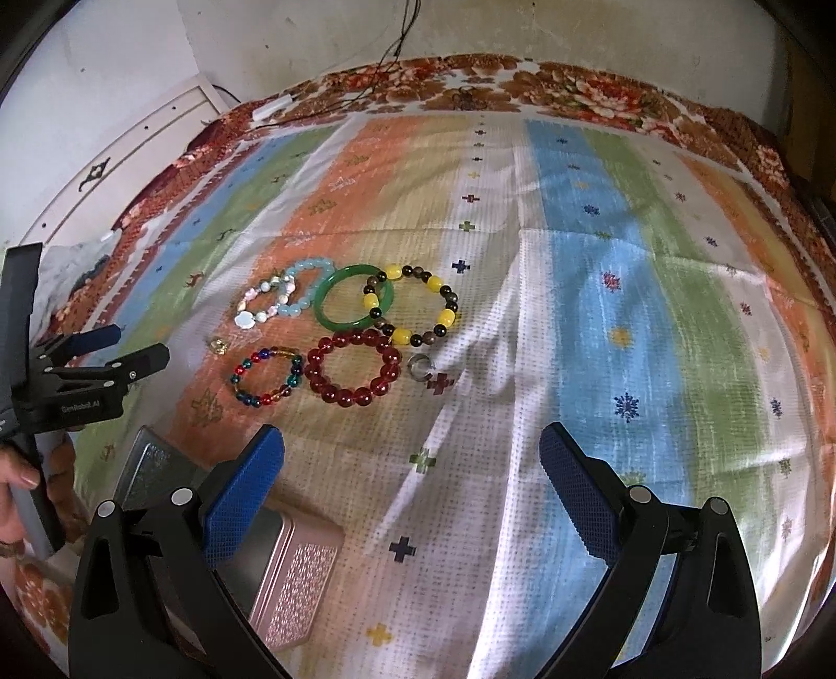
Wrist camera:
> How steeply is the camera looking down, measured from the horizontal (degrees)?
56 deg
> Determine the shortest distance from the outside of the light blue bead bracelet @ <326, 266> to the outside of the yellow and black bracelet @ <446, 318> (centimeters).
5 centimetres
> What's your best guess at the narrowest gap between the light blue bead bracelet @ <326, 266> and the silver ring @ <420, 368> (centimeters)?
11 centimetres
